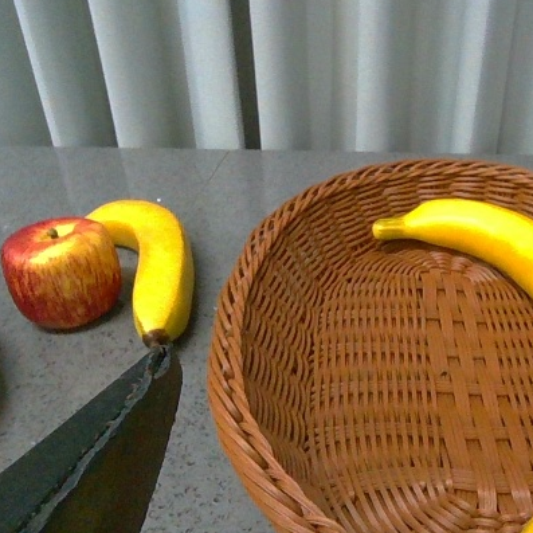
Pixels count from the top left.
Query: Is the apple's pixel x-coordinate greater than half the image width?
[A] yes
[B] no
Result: B
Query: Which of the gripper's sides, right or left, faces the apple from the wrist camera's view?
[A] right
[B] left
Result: B
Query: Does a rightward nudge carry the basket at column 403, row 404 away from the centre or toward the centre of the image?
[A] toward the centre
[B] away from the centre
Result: B
